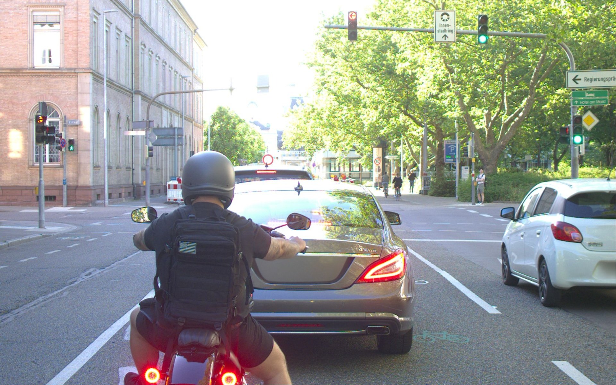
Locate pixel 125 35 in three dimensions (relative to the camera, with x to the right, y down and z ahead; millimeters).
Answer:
(-9043, -7607, 55079)

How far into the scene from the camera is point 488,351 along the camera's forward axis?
942 centimetres

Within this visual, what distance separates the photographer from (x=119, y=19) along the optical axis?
5341 cm

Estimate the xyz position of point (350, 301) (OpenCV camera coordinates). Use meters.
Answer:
(0.33, 0.82, 8.03)

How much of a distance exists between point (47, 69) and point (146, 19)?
525 inches

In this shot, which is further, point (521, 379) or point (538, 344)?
point (538, 344)

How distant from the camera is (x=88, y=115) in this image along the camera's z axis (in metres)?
48.4

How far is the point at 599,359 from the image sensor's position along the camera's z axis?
912cm

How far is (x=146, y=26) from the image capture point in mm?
60789

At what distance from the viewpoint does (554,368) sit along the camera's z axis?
8.65 m

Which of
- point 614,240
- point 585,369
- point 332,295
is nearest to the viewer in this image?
point 332,295

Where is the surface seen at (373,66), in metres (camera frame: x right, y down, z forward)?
(4.69, -8.36, 75.98)

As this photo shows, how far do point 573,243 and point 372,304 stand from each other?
435 centimetres

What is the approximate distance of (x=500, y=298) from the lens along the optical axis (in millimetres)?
13291

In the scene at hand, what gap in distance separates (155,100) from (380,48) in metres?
15.5

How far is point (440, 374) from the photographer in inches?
330

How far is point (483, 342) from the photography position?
9871 millimetres

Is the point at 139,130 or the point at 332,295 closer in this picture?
the point at 332,295

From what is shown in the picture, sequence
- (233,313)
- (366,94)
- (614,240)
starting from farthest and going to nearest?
(366,94)
(614,240)
(233,313)

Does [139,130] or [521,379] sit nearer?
[521,379]

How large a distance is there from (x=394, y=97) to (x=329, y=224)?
2561 inches

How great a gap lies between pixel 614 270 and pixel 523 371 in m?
3.46

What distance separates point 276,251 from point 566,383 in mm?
3587
